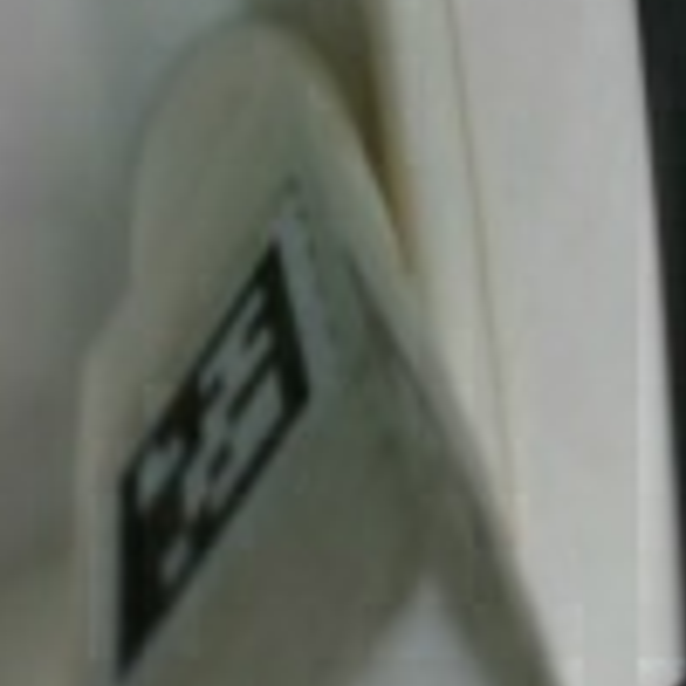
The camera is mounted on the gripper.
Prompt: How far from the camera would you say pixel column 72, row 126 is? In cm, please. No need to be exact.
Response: about 14 centimetres

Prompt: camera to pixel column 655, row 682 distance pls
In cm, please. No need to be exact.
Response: about 15 centimetres

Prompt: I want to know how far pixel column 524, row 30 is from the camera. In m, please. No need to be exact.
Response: about 0.12 metres

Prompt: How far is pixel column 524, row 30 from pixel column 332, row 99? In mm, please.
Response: about 27 millimetres

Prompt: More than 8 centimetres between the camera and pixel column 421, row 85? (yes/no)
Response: yes

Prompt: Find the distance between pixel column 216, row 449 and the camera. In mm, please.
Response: about 89 millimetres

